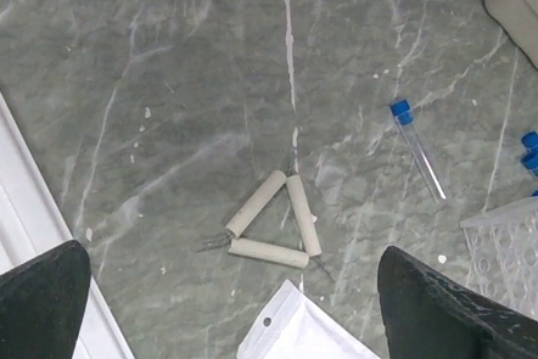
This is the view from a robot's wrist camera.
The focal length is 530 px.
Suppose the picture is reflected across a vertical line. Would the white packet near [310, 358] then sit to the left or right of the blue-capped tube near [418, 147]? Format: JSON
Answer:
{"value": "right"}
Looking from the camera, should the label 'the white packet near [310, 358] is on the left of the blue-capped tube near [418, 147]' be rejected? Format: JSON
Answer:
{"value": "no"}
